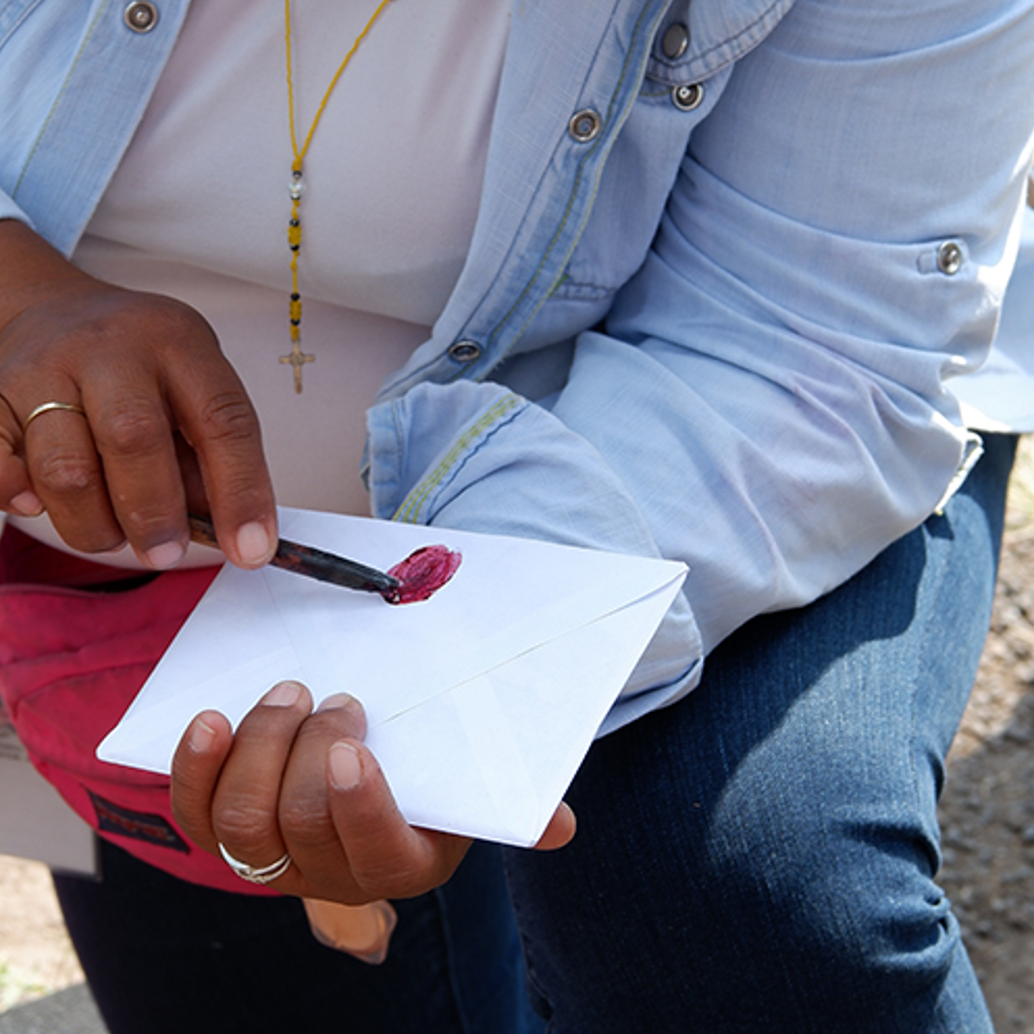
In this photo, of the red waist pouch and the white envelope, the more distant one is the red waist pouch.
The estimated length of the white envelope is 0.158 metres.
